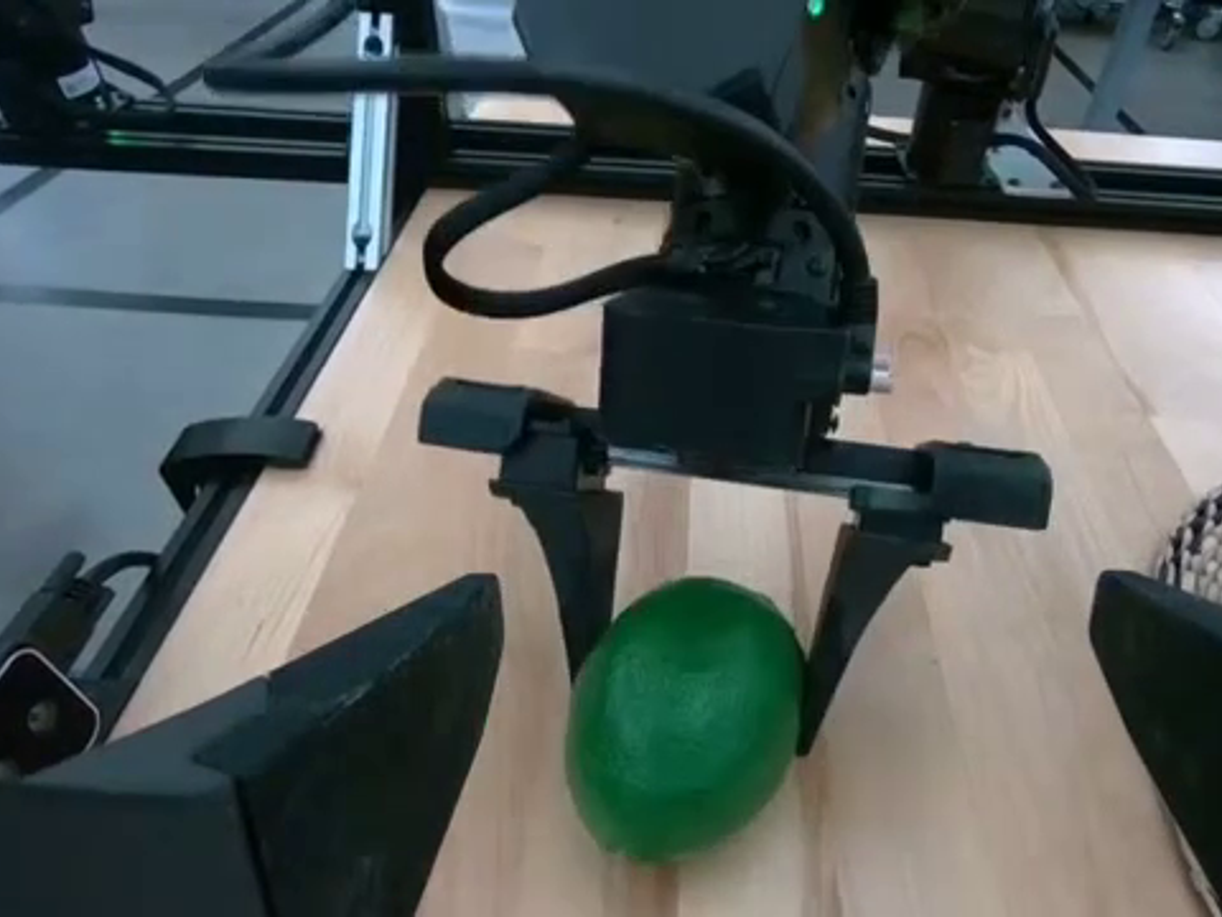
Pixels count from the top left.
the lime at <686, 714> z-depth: 22 cm
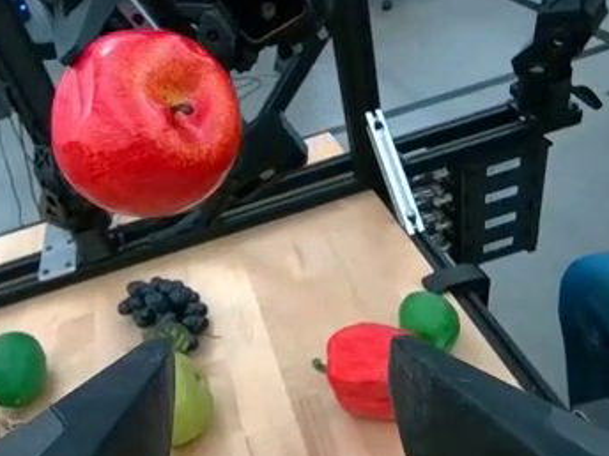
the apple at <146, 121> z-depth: 22 cm
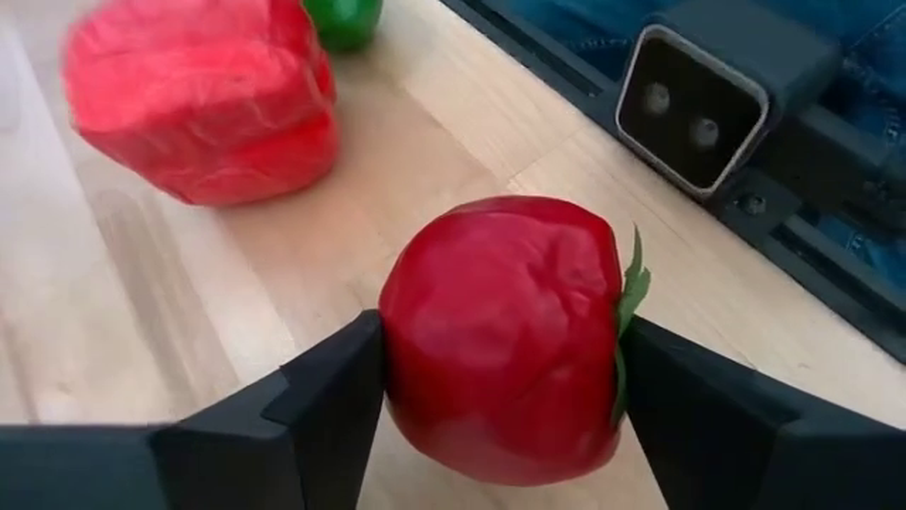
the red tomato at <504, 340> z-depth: 9 cm
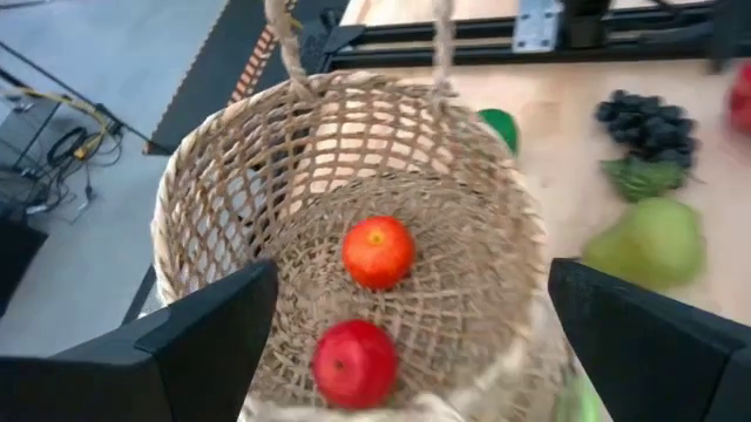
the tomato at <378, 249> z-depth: 38 cm
